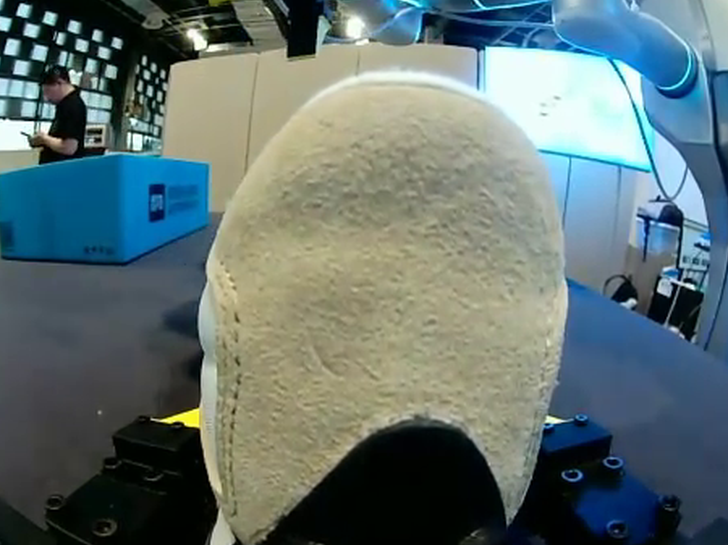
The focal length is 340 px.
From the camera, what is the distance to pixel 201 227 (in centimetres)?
66.1

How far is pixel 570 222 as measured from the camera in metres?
2.201

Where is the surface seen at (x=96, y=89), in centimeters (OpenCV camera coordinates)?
(-417.4, -285.4, 351.8)

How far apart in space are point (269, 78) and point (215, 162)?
2.461ft

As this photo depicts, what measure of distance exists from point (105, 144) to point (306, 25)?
12.921 feet

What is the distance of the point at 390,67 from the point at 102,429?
94.27 inches

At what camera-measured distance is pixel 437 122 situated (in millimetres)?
45

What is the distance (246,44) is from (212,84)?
3.290m

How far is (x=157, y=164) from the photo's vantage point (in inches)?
16.64

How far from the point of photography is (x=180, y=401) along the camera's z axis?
14.5 centimetres

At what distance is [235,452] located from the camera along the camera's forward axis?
4.8 centimetres

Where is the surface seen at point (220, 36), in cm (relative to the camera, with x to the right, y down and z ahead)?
(-236.6, -390.6, 430.1)

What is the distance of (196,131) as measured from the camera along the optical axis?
7.475ft

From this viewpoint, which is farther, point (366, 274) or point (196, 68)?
point (196, 68)

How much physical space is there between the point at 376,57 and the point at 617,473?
8.051 ft

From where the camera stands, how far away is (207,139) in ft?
7.526

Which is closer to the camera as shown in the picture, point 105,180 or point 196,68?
point 105,180

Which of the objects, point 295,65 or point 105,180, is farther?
point 295,65

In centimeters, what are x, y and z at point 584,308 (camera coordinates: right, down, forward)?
(25.7, 4.1, 33.7)

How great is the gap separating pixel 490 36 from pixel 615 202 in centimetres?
316.5

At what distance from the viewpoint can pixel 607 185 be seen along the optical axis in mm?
2058

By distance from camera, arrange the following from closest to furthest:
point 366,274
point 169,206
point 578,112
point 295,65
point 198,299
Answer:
point 366,274, point 198,299, point 169,206, point 578,112, point 295,65

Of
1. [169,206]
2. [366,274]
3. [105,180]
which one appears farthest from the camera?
[169,206]
